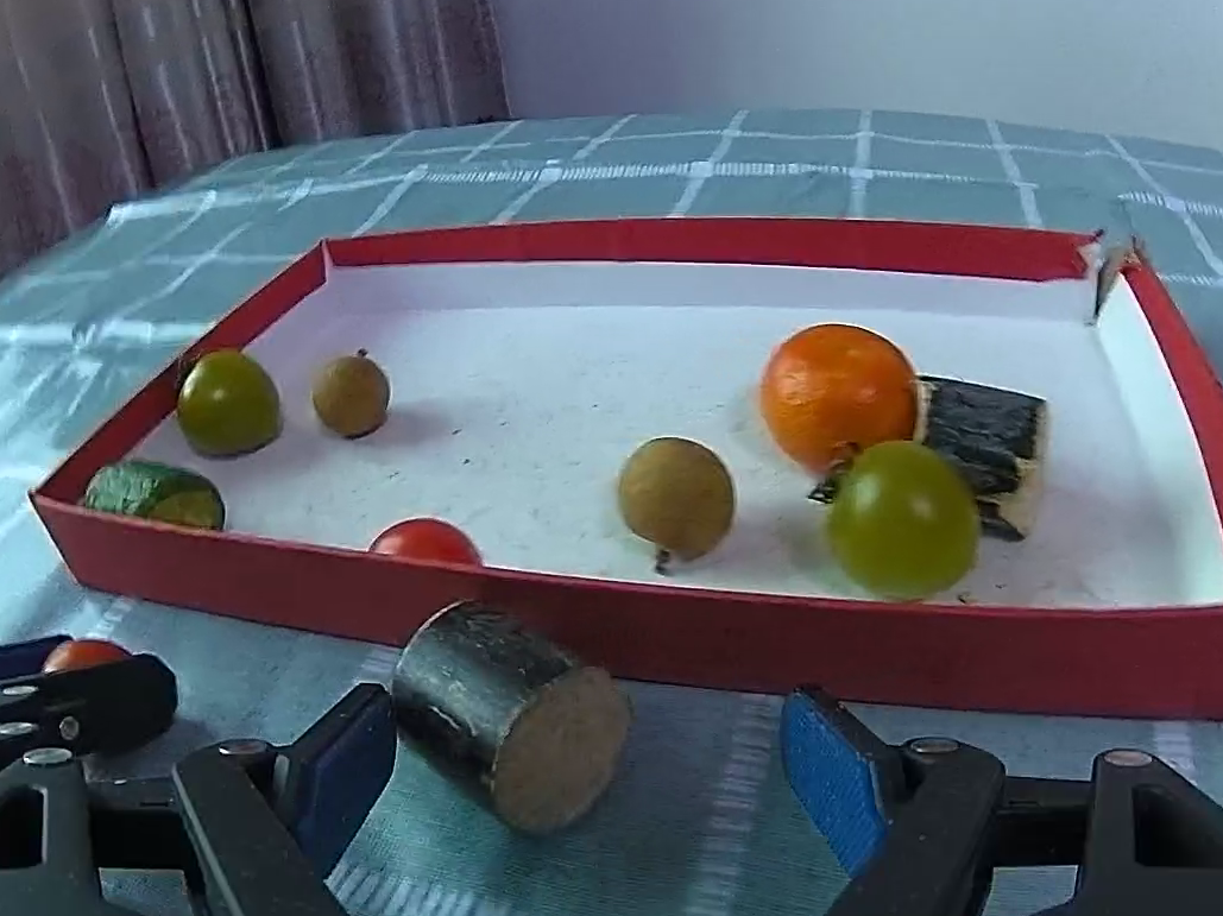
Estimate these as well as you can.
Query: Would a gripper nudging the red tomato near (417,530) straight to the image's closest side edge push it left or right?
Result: Left
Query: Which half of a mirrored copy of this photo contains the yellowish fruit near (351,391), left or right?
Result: Right
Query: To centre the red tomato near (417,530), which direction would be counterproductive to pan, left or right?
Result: Right
